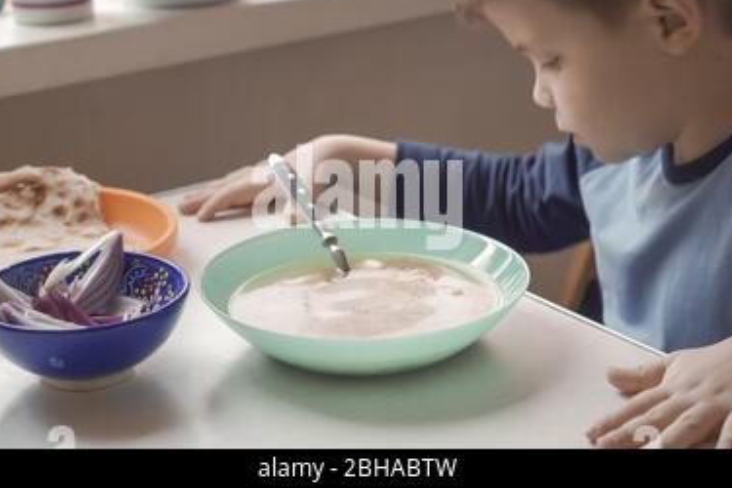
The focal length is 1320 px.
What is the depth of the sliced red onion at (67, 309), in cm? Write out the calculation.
Endpoints: (37, 298), (93, 324)
Actual span ≈ 3.9 cm
Span in the image = √((93 − 37)² + (324 − 298)²) = 62 px
Distance from the camera = focal length × actual span ÷ span in the image = 1320 × 3.9 ÷ 62 = 83.0 cm
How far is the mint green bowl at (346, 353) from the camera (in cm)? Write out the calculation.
Endpoints: (200, 291), (526, 291)
Actual span ≈ 22.8 cm
Span in the image = 526 − 200 = 326 px
Distance from the camera = focal length × actual span ÷ span in the image = 1320 × 22.8 ÷ 326 = 92.3 cm
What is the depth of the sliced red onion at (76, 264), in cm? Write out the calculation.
Endpoints: (40, 288), (123, 243)
Actual span ≈ 6.4 cm
Span in the image = √((123 − 40)² + (288 − 243)²) = 94 px
Distance from the camera = focal length × actual span ÷ span in the image = 1320 × 6.4 ÷ 94 = 89.9 cm
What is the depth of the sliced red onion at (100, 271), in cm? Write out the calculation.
Endpoints: (122, 234), (72, 302)
Actual span ≈ 5.7 cm
Span in the image = √((122 − 72)² + (302 − 234)²) = 84 px
Distance from the camera = focal length × actual span ÷ span in the image = 1320 × 5.7 ÷ 84 = 89.6 cm
